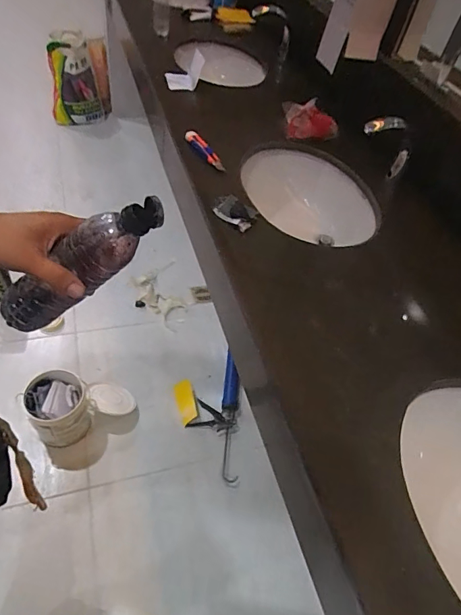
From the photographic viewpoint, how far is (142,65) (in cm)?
145.7

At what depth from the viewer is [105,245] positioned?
0.40 metres

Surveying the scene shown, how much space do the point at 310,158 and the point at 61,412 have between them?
107.7cm

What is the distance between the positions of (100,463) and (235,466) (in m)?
0.45

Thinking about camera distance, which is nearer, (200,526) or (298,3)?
(200,526)

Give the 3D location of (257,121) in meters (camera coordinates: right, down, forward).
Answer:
(0.080, -0.557, 1.247)

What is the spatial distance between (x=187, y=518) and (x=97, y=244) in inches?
44.51

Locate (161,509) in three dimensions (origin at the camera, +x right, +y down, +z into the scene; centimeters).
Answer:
(-21.5, 63.2, 129.1)

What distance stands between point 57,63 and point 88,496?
2.33 metres

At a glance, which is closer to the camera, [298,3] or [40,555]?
[40,555]

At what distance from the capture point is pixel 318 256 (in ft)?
2.95

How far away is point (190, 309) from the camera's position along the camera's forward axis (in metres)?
1.85

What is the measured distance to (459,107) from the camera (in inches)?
37.12

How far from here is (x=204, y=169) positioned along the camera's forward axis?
1.10m

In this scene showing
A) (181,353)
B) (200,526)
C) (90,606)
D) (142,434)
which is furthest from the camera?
(181,353)

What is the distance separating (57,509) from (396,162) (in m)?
1.39

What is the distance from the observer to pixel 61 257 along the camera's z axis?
432 millimetres

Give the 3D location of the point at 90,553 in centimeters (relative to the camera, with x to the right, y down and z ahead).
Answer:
(-40.5, 71.2, 118.9)

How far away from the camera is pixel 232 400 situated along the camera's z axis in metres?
1.55

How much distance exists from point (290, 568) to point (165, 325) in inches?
39.28

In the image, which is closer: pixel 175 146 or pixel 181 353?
pixel 175 146

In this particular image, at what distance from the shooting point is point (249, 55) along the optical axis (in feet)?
5.51

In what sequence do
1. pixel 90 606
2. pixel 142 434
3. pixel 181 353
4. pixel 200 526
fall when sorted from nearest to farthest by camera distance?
1. pixel 90 606
2. pixel 200 526
3. pixel 142 434
4. pixel 181 353
